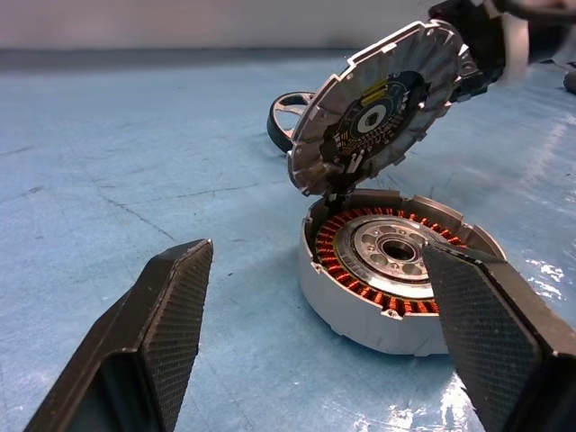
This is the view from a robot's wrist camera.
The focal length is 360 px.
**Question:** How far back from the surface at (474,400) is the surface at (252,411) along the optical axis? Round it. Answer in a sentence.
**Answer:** The front-to-back separation from the surface at (474,400) back to the surface at (252,411) is 0.06 m.

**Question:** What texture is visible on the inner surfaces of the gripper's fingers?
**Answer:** The inner surfaces of the fingers have a fine, ridged texture.

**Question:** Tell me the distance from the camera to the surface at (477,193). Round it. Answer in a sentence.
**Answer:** The camera is separated from the surface at (477,193) by 0.31 m.

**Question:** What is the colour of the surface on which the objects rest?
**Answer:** The surface is blue.

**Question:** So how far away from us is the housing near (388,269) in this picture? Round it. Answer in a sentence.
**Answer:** The camera sees the housing near (388,269) at a depth of 0.16 m.

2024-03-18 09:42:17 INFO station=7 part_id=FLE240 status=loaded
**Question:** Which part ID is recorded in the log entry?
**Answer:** FLE240

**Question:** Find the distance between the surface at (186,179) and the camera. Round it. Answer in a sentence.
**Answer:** The range from the camera to the surface at (186,179) is 0.27 m.

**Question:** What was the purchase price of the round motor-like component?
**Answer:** The price of the component cannot be determined from the photograph.

